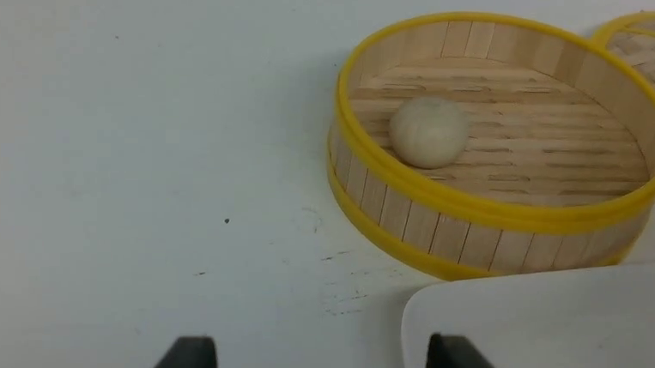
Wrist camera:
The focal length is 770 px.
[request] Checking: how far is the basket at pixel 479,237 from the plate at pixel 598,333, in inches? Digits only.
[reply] 3.5
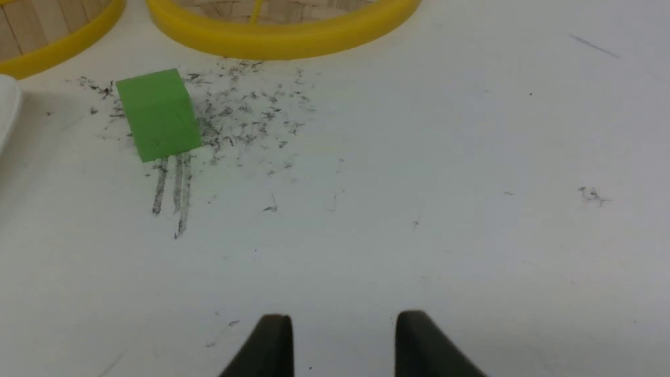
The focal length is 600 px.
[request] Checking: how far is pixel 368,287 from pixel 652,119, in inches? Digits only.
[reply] 8.1
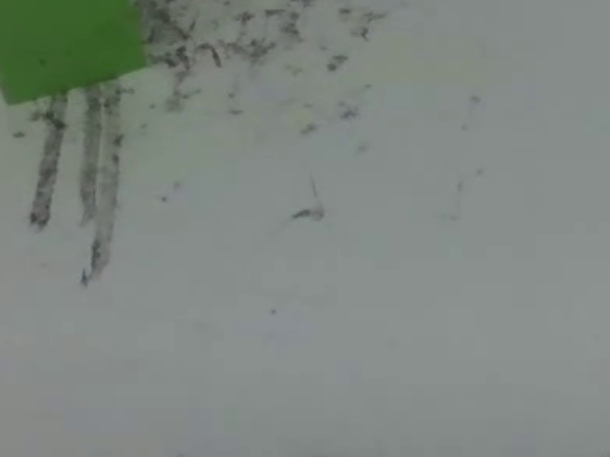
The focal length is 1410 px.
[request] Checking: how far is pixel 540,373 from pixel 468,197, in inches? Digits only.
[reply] 2.0
